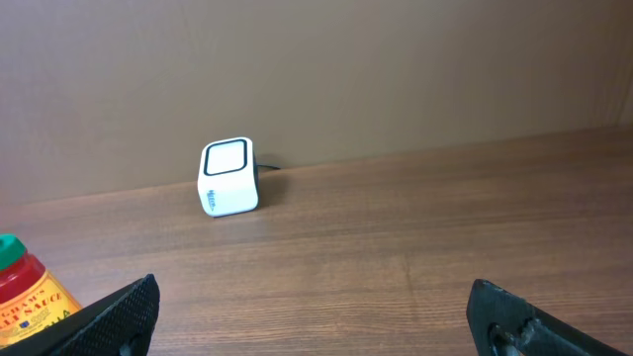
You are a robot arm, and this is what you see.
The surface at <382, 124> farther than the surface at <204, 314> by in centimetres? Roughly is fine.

Looks like 26 centimetres.

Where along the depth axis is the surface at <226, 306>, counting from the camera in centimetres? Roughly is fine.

Maybe 34 centimetres.

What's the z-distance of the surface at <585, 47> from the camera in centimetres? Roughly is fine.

Close to 53 centimetres.

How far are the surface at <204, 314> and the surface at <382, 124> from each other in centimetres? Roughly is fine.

It's about 43 centimetres.

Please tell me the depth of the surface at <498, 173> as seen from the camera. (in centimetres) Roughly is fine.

Estimated at 50 centimetres.

